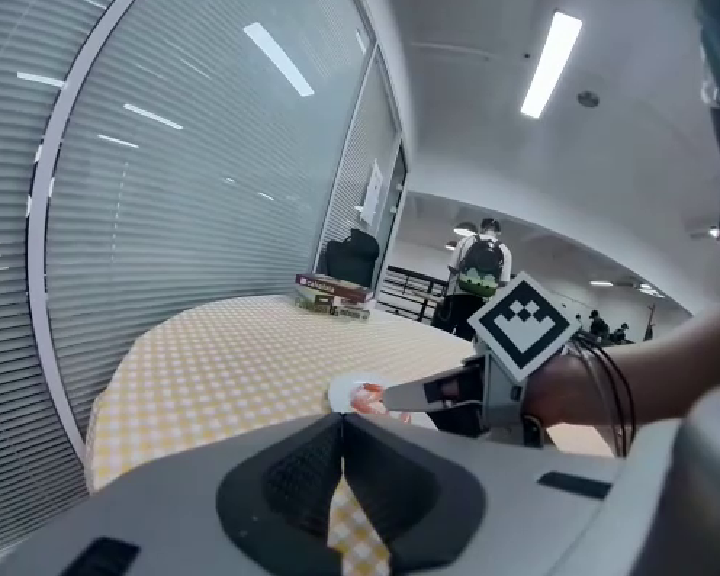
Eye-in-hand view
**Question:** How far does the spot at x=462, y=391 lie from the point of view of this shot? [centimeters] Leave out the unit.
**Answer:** 17.1

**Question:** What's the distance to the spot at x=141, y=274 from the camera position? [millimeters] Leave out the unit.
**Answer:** 371

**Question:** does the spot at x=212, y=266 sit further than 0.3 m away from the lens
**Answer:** Yes

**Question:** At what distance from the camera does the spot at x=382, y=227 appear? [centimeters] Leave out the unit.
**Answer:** 268.0

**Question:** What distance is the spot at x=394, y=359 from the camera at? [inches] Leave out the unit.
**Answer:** 18.2

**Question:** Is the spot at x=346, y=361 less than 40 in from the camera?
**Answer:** Yes

